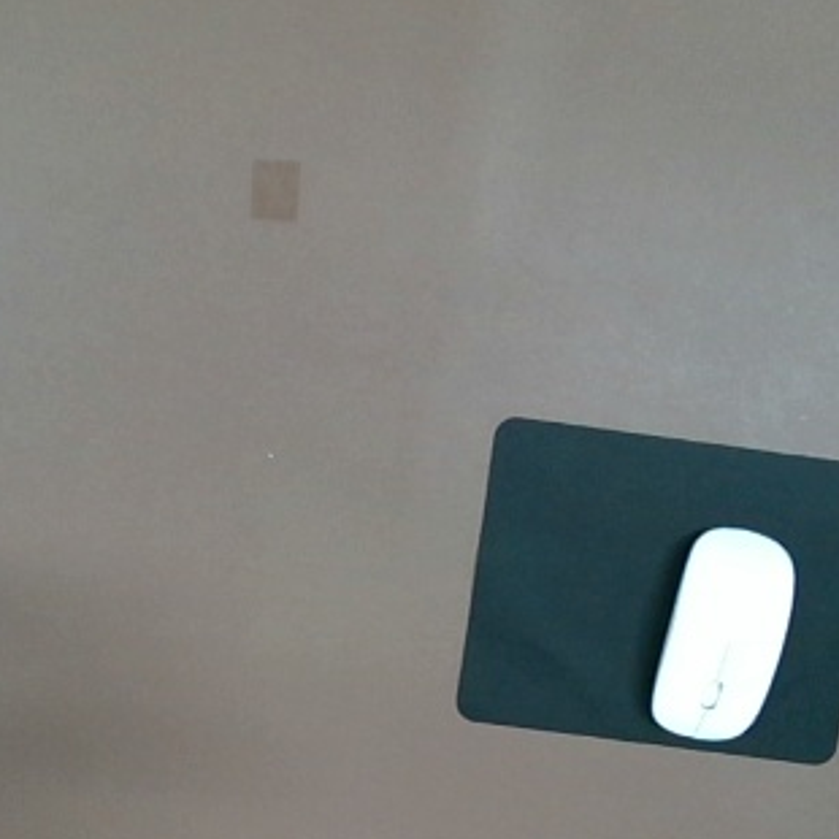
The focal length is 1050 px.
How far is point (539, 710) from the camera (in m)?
0.570
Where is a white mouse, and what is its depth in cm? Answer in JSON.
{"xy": [726, 631], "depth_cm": 55.0}
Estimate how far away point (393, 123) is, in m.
0.528
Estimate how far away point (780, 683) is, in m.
0.567
